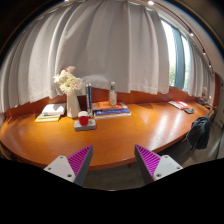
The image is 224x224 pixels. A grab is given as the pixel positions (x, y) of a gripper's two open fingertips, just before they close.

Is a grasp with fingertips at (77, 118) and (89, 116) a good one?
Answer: Yes

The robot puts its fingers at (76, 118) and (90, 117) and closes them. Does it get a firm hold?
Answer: Yes

